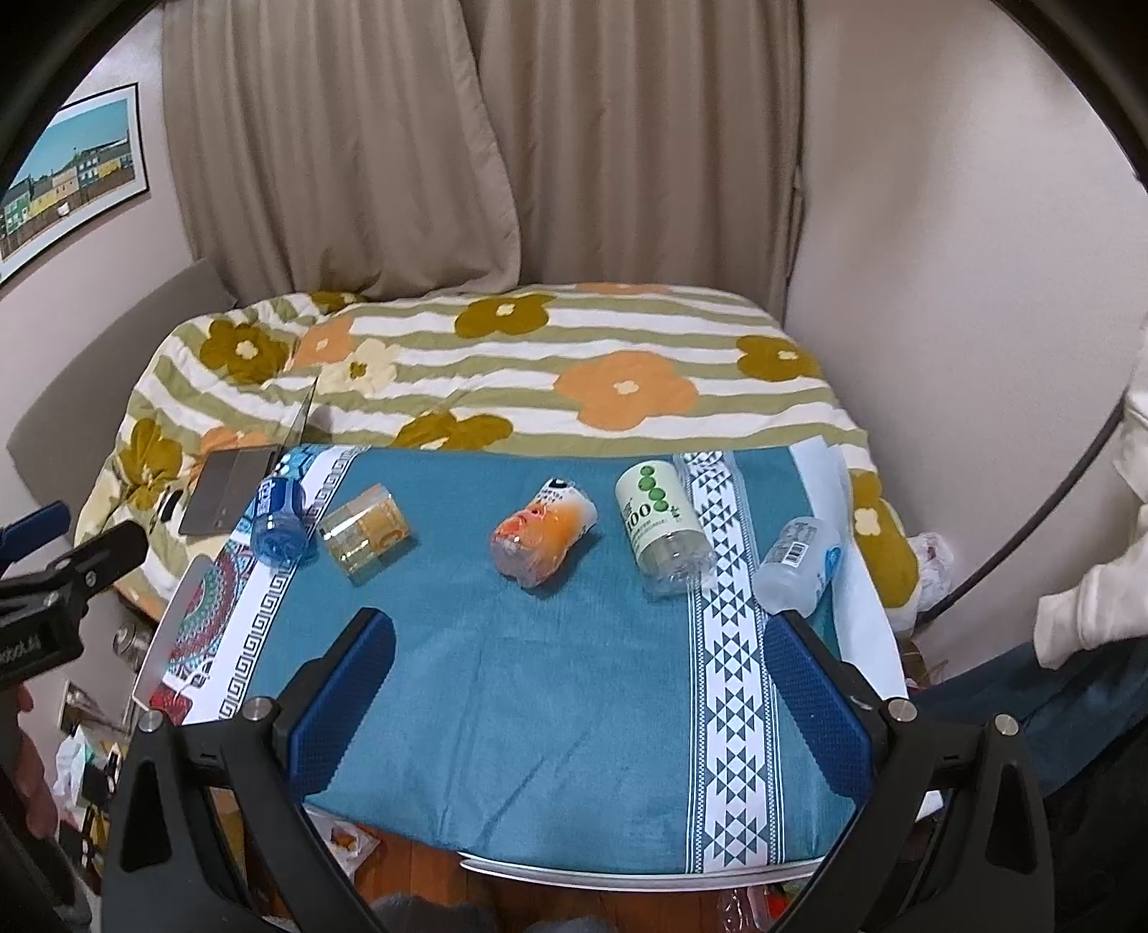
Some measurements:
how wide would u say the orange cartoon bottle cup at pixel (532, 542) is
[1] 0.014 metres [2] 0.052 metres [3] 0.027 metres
2
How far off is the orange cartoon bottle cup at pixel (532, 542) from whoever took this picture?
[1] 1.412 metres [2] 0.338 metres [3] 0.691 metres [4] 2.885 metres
2
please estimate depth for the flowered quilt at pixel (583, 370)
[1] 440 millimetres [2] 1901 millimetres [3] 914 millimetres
3
